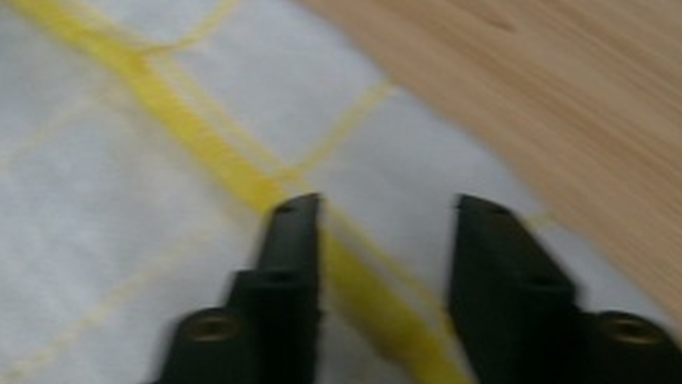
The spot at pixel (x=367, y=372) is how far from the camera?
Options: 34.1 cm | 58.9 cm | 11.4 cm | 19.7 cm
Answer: 11.4 cm
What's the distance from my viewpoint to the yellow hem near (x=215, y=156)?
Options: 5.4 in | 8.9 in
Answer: 5.4 in
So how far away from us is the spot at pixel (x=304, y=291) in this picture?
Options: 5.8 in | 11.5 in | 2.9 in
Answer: 2.9 in
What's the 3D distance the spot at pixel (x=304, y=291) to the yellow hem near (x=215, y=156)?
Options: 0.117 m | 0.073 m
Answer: 0.073 m
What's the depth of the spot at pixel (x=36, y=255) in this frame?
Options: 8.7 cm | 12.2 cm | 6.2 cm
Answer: 12.2 cm
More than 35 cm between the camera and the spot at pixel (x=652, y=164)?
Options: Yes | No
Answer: No
